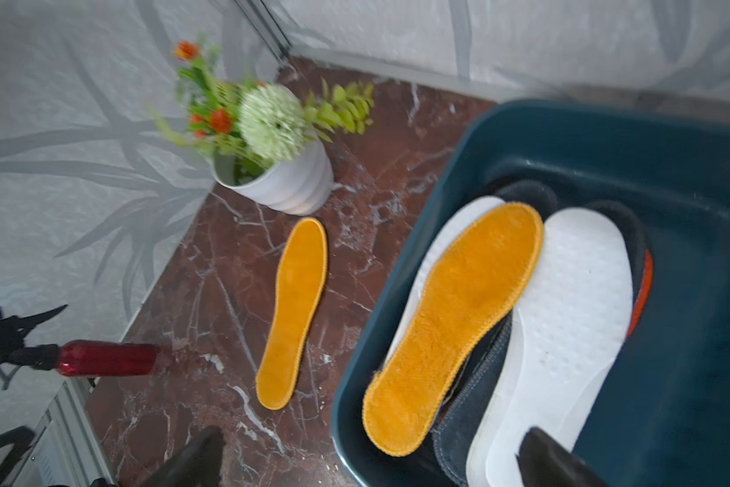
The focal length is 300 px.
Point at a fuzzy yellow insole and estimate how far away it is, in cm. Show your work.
Pixel: (478, 278)
Edge pixels: (370, 439), (527, 205)
Size in pixels = √((527 − 370)² + (439 − 205)²) = 282 px
True size ≈ 23.6 cm
Depth = focal length × true size ÷ size in pixels = 300 × 23.6 ÷ 282 = 25.1 cm
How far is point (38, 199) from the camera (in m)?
0.444
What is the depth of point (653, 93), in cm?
28.8
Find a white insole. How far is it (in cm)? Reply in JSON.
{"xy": [572, 309], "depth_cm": 23.4}
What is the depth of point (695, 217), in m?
0.250
